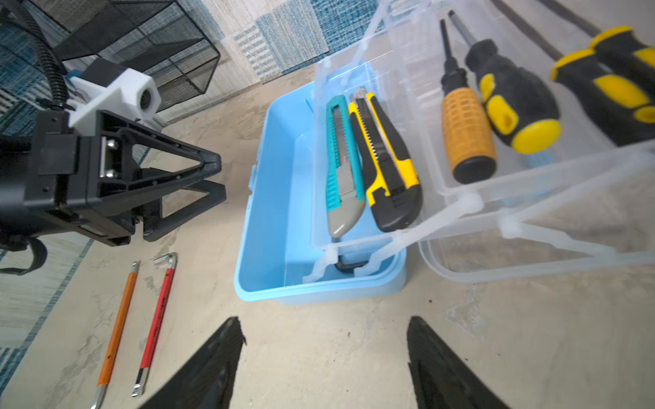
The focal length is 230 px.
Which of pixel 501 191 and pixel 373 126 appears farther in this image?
pixel 373 126

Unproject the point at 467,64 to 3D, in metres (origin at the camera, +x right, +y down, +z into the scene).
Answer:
(0.096, -0.086, 0.154)

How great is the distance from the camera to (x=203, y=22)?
514 mm

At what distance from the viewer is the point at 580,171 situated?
95 millimetres

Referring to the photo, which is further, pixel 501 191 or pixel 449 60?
pixel 449 60

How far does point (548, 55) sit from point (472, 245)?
138 millimetres

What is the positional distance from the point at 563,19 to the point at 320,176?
0.186 metres

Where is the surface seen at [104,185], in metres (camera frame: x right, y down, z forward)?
(-0.140, -0.009, 0.147)

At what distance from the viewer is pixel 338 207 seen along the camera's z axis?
181 millimetres

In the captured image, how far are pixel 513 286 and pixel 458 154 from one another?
13.7 cm

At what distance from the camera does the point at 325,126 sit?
0.242 m

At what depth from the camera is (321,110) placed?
0.257 meters

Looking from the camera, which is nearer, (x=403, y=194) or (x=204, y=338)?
(x=403, y=194)

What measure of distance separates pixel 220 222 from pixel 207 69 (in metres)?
0.373

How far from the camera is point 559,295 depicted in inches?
6.66

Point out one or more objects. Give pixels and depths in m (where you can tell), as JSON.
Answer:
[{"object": "clear tray", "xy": [393, 106]}, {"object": "teal utility knife", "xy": [342, 166], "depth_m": 0.199}]

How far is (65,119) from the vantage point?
15.2 cm

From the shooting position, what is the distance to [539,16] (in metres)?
0.155
